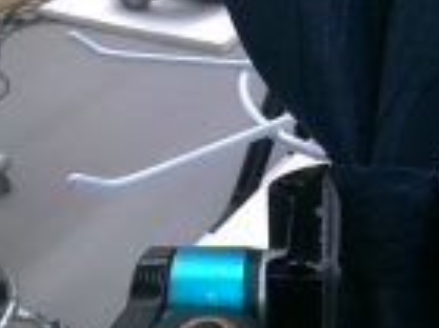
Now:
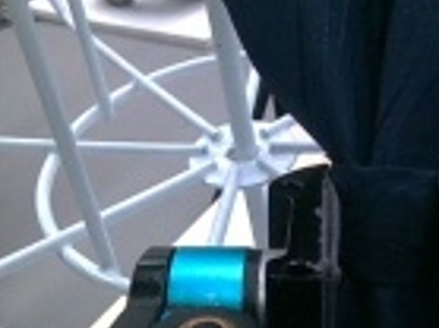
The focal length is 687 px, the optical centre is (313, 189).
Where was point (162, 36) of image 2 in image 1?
[178, 39]
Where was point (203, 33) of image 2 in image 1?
[219, 37]
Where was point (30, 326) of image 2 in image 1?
[55, 311]
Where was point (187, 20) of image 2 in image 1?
[203, 25]
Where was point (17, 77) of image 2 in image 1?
[35, 75]
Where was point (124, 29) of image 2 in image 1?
[140, 32]
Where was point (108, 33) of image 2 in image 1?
[125, 35]
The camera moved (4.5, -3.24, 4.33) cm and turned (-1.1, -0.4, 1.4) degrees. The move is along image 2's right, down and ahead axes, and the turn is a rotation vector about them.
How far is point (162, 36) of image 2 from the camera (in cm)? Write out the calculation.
Match in image 1: (178, 39)
Lens distortion: small
Corrected for the turn = (178, 39) rotated by (1.1, 0.4, -1.4) degrees = (179, 29)
Disparity in x = 179 − 162 = 17 px
Pixels from centre = 179 − 313 = -134 px
Depth = (focal length × move right − pixels from centre × move ahead) ÷ disparity = (687 × 4.5 − (-134) × 4.33) ÷ 17 = (3091.5 − (-580.22)) ÷ 17 = 3671.72 ÷ 17 = 216.0 cm
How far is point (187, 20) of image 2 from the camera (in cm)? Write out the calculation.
Match in image 1: (203, 25)
Lens distortion: small
Corrected for the turn = (203, 25) rotated by (1.1, 0.4, -1.4) degrees = (203, 14)
Disparity in x = 203 − 187 = 16 px
Pixels from centre = 203 − 313 = -110 px
Depth = (focal length × move right − pixels from centre × move ahead) ÷ disparity = (687 × 4.5 − (-110) × 4.33) ÷ 16 = (3091.5 − (-476.3)) ÷ 16 = 3567.8 ÷ 16 = 223.0 cm
